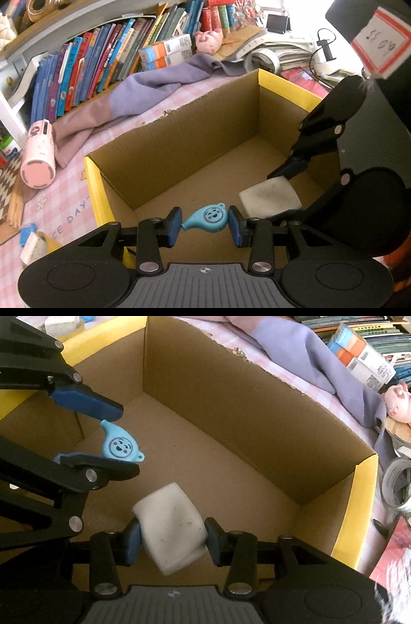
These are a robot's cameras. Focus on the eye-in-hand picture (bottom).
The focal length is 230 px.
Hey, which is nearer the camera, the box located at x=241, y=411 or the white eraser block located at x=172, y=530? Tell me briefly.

Looks like the white eraser block.

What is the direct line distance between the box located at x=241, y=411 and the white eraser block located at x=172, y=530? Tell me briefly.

The distance is about 5.0 inches.

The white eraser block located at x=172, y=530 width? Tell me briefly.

Somewhere near 1.5 inches.

